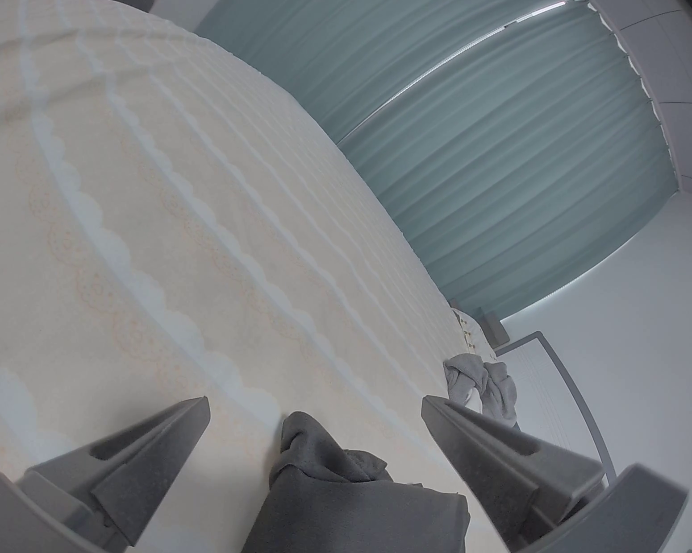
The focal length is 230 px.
Operator: Which of these two is further from the camera: the spot at pixel 485,232, the spot at pixel 268,189? Answer in JSON.
Robot: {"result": "spot at pixel 485,232"}
Operator: The spot at pixel 181,325 is less than 5 cm from camera, true? Answer in JSON.
Robot: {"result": false}
Operator: Given the spot at pixel 510,165 and the spot at pixel 431,338, return the one closer to the camera. Answer in JSON.
Robot: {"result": "spot at pixel 431,338"}
